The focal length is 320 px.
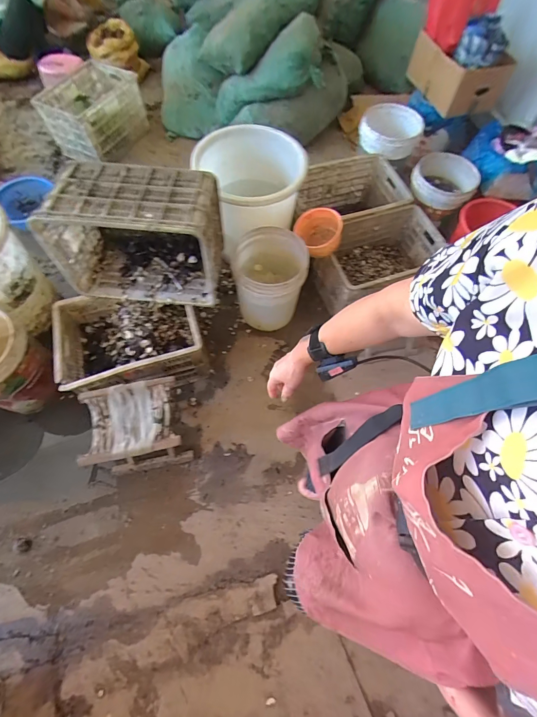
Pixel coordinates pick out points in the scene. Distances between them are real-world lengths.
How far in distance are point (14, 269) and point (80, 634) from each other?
136.5cm

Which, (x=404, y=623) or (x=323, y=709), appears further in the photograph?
(x=323, y=709)

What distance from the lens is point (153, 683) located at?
1.050m

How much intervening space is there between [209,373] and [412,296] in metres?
1.230

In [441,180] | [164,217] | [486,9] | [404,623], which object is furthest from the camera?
[441,180]

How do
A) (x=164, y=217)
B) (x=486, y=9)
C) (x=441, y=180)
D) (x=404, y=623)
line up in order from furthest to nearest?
1. (x=441, y=180)
2. (x=486, y=9)
3. (x=164, y=217)
4. (x=404, y=623)

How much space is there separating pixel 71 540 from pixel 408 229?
6.455ft

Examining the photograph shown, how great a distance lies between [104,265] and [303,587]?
1340 mm

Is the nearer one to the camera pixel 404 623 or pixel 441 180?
pixel 404 623

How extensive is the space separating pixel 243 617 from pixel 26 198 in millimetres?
2477

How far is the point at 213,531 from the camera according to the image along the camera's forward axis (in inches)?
48.62

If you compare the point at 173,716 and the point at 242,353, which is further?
the point at 242,353

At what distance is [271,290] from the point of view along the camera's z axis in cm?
127.6

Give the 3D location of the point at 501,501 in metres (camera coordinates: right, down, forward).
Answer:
(0.147, 0.090, 0.204)

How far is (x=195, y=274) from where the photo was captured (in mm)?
1319

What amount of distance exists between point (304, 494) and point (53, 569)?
3.133 feet

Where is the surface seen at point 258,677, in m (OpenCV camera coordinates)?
(-0.033, 1.038, 1.052)

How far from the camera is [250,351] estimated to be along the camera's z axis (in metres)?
1.566

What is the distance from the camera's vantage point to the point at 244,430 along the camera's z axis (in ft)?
4.568

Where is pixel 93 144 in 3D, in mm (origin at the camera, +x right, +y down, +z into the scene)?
(-1192, -1453, 2194)

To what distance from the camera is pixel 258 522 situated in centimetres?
125.2

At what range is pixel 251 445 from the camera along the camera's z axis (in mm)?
1369

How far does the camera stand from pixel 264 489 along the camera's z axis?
128.9 centimetres
